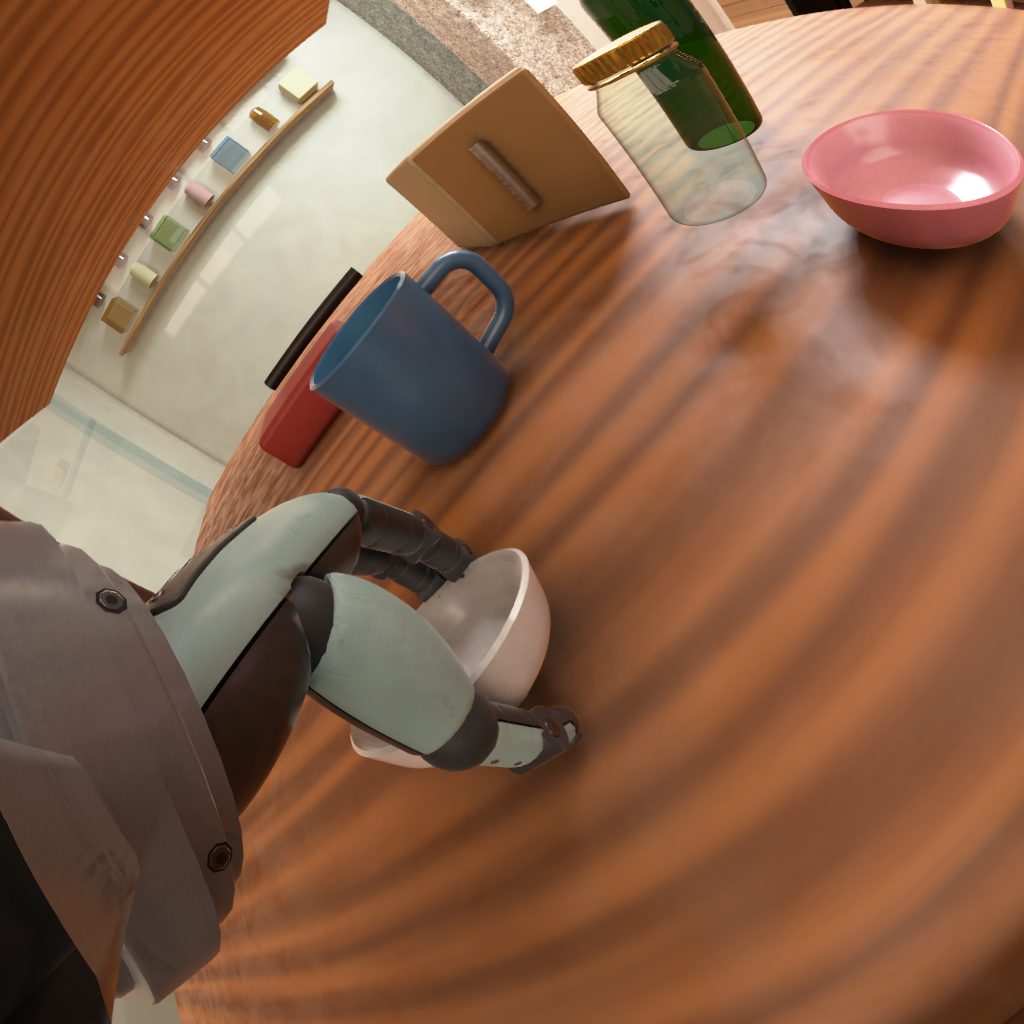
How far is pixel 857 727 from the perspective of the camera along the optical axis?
8.0 cm

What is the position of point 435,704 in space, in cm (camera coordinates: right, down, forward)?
(-1.4, 3.5, 7.8)

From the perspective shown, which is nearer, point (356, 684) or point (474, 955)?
point (356, 684)

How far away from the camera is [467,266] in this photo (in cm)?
22.4

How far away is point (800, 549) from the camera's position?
0.11m

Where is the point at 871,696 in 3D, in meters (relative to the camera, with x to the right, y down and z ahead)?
(0.087, 0.044, 0.081)

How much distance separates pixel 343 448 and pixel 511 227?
0.25 meters

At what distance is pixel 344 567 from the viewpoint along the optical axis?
0.303 ft

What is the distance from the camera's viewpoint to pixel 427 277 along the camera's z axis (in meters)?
0.22

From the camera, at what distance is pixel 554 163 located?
10.38 inches

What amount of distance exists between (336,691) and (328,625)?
1.2cm

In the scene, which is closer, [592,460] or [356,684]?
[356,684]

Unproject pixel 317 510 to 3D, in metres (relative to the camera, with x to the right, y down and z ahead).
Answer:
(-0.042, 0.000, 0.094)

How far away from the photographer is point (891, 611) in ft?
0.28

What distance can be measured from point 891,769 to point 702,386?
143 millimetres

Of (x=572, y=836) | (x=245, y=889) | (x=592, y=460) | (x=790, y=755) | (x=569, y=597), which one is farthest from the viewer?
(x=245, y=889)

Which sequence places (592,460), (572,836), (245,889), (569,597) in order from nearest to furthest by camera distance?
(572,836) → (569,597) → (592,460) → (245,889)

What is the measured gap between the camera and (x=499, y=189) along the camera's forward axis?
1.030ft

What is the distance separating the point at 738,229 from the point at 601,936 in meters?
0.30

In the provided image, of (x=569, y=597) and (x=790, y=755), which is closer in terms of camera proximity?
(x=790, y=755)

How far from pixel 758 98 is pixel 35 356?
1.22m

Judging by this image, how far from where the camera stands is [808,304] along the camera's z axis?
0.461 feet
